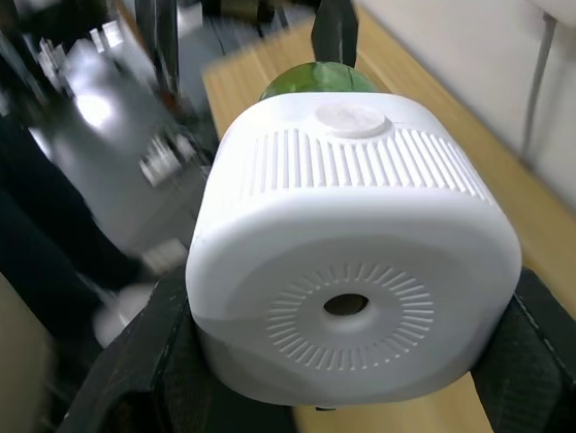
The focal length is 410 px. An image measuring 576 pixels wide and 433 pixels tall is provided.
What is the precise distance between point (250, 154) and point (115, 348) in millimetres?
38

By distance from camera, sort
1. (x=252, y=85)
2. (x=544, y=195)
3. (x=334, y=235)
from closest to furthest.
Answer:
(x=334, y=235) → (x=544, y=195) → (x=252, y=85)

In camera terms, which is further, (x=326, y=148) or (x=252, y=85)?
(x=252, y=85)

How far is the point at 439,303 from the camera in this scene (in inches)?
2.71

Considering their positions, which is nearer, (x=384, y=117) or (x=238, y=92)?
(x=384, y=117)

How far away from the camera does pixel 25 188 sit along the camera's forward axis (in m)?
0.905

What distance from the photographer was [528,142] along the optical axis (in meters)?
0.387

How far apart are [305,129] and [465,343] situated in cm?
4.9

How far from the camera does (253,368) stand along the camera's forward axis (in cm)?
7.7

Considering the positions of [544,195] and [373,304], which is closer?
[373,304]

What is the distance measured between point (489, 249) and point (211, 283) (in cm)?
4.4

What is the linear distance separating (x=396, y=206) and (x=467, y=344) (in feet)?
0.112

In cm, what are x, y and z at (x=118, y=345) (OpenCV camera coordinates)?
(-2.7, 2.1, 6.5)

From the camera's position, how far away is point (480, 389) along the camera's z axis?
81 mm

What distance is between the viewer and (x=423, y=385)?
82 mm

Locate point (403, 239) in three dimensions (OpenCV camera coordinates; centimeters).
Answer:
(1.8, 0.4, 6.1)

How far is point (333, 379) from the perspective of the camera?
0.080 meters

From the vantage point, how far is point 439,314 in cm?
7.0

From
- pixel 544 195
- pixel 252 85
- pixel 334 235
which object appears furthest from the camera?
pixel 252 85

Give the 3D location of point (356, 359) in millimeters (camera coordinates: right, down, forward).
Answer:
(13, 28, 77)

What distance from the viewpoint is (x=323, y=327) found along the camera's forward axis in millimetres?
73

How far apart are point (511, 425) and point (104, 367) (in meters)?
0.069

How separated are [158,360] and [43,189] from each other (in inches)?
40.00
